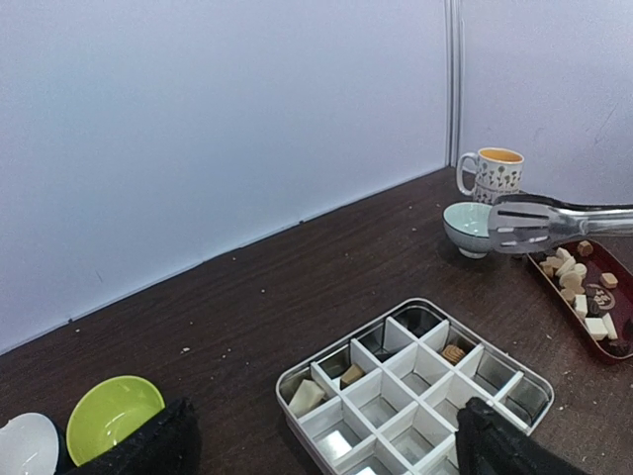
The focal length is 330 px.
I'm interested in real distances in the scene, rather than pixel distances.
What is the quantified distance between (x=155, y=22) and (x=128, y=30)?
4.3cm

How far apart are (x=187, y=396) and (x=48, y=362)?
10.21 inches

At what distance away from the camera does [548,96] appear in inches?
22.83

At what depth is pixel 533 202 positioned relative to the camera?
8.87 inches

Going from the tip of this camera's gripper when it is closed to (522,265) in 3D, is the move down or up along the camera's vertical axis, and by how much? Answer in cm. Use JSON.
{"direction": "up", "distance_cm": 2.5}

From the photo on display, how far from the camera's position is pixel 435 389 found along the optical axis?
254mm

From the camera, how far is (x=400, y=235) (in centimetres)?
56.0

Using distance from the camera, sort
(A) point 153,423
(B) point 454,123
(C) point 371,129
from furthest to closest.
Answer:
(B) point 454,123 > (C) point 371,129 > (A) point 153,423

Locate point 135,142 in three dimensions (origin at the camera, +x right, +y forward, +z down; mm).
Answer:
(-287, 429, -157)

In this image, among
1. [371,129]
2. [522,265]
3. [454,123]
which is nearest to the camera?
[522,265]

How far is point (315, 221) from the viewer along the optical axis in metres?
0.63

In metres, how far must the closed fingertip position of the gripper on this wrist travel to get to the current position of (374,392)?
0.22

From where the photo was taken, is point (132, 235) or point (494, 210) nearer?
point (494, 210)

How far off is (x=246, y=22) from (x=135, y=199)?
0.34 meters

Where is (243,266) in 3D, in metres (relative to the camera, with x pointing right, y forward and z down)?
(-0.132, 0.525, 0.031)

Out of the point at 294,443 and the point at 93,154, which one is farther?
the point at 93,154

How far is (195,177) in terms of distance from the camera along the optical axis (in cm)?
50.8

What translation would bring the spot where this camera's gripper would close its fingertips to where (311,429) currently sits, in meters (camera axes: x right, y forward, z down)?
(-0.013, 0.162, 0.103)

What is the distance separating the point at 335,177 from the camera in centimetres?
67.5

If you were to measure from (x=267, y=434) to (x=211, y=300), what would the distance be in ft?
0.76

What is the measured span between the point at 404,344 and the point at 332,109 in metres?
0.47

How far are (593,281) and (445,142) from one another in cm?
56.8

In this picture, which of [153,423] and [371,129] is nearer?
[153,423]

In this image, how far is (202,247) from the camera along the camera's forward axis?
0.56 m

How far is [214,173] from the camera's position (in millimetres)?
524

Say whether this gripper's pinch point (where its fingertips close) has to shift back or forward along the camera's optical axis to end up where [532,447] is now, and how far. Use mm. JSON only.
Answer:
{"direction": "back", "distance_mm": 34}

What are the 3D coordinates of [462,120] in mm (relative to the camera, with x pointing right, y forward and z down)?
(371, 807, -344)
